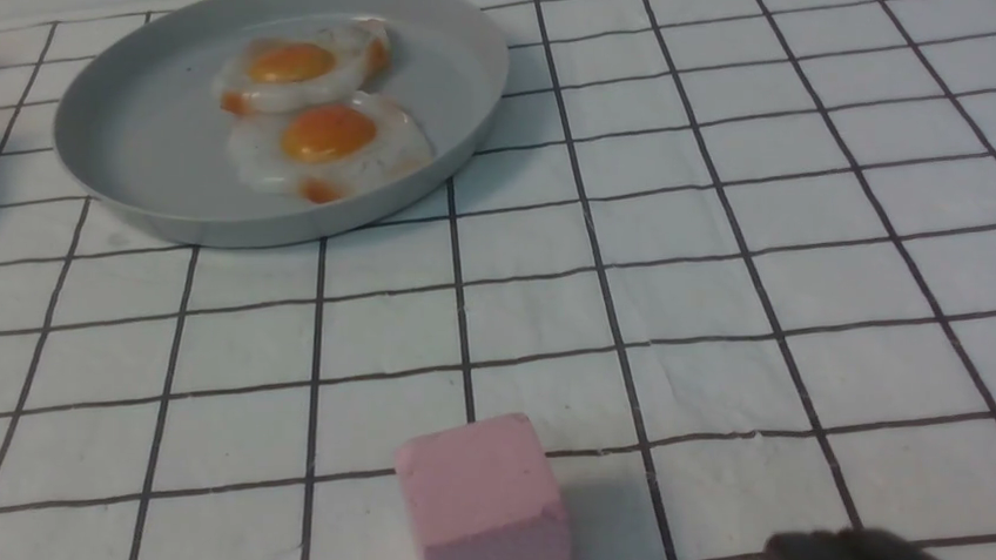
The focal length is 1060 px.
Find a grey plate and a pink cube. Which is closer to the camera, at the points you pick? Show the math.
Grey plate: at (143, 122), depth: about 46.8 cm
Pink cube: at (488, 513), depth: about 24.5 cm
Comparison: 24.5 < 46.8
Closer to the camera: pink cube
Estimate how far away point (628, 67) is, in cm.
45.5
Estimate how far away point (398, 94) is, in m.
0.458
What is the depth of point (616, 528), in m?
0.283
